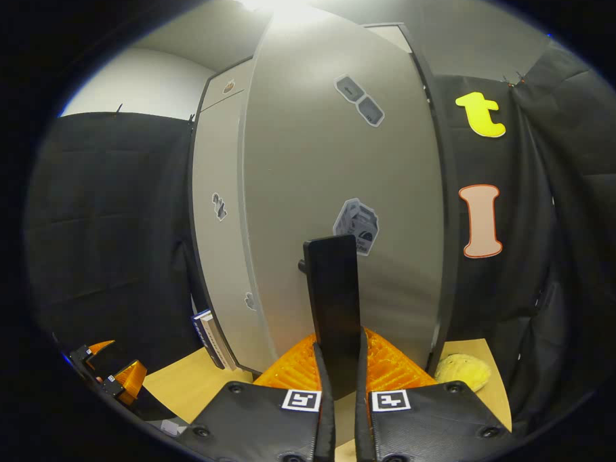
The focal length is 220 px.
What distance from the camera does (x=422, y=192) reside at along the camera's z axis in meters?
0.129

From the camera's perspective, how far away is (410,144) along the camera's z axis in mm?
128

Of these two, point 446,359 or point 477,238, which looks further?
point 477,238

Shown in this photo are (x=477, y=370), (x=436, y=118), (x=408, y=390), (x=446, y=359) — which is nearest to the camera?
(x=408, y=390)

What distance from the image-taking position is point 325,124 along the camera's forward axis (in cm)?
14.1

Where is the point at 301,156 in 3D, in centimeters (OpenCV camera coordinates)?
(-0.6, -5.9, 14.6)

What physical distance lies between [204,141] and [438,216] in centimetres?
21.5

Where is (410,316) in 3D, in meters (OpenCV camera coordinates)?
(0.074, 0.072, 0.137)

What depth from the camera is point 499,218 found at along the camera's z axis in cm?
28.7

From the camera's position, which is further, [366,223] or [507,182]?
[507,182]

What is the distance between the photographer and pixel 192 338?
649 mm

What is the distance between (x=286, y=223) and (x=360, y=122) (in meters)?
0.098

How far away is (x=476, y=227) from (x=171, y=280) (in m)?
0.885

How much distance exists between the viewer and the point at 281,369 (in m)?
0.086

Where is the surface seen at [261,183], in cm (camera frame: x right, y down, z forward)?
(-3.5, -3.9, 15.4)

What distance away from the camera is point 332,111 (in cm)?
13.9

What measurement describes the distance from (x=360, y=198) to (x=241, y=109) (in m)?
0.136

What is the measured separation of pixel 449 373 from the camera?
181mm

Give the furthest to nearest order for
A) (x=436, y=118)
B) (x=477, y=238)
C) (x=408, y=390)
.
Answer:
(x=477, y=238), (x=436, y=118), (x=408, y=390)

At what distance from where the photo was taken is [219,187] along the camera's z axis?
17.5 cm

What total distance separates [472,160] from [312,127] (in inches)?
13.59

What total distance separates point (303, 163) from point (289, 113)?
50 millimetres

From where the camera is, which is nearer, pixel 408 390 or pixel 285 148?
pixel 408 390
